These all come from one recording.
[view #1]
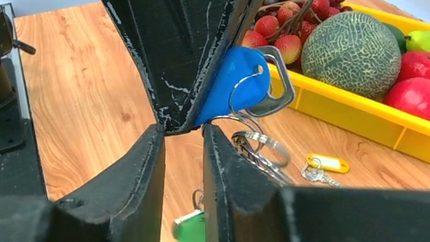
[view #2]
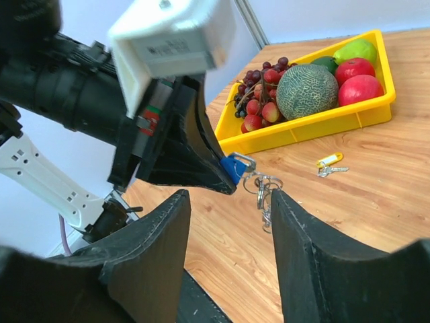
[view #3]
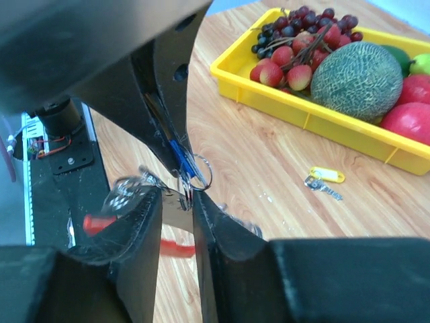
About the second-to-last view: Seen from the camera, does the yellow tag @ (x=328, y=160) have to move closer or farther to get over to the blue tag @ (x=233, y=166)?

closer

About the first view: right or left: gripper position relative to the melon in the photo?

left

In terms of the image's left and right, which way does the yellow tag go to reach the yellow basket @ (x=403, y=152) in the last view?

right

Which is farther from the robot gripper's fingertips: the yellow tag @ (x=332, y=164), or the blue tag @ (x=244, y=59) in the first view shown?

yellow tag

